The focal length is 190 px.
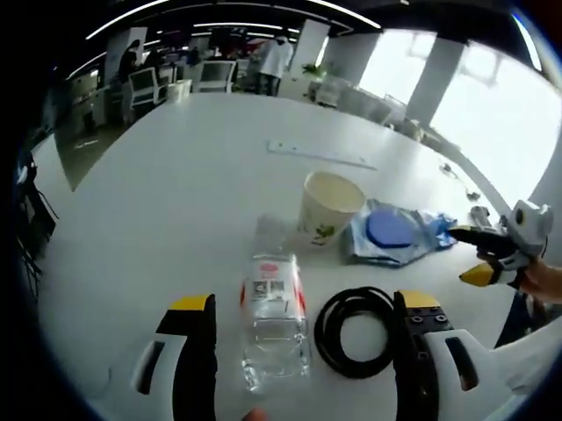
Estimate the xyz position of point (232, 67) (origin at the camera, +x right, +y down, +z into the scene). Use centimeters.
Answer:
(-78.6, -175.3, 155.8)

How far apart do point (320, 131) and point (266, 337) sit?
22.62 inches

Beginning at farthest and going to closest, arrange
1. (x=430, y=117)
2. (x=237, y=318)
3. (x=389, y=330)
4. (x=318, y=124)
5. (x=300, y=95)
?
(x=300, y=95) > (x=430, y=117) > (x=318, y=124) > (x=389, y=330) > (x=237, y=318)

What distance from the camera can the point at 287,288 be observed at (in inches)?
5.42

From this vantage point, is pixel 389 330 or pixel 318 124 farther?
pixel 318 124

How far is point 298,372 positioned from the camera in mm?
102

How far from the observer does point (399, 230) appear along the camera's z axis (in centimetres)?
29.4

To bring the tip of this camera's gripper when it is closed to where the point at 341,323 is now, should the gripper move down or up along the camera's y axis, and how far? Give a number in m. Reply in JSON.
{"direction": "down", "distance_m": 0.059}

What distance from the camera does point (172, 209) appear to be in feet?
0.712

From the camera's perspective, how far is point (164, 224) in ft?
0.648

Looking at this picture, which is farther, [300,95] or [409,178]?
[300,95]

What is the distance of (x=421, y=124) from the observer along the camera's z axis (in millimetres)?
2099

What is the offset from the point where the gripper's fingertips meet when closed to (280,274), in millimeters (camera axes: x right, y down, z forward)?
(-12, -4, 20)

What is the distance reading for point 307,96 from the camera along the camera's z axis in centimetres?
265.0

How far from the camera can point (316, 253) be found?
0.235 meters

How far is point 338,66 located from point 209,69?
3.979 metres

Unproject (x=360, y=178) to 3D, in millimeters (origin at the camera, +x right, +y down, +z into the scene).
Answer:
(139, -86, 403)

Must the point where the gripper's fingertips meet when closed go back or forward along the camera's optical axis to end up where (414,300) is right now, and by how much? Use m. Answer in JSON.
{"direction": "back", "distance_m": 0.040}

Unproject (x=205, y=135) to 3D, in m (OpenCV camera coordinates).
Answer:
(-0.223, -0.192, 0.372)

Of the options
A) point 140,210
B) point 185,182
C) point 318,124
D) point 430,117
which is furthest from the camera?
point 430,117

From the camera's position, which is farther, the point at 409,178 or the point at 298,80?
the point at 298,80

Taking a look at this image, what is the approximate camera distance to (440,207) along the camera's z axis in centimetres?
45.4

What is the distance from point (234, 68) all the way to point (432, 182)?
2.353 metres

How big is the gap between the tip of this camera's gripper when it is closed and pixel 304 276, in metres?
0.086

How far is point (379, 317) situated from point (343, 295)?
2.39 inches

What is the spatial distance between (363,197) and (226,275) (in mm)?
175

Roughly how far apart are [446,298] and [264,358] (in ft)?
1.025
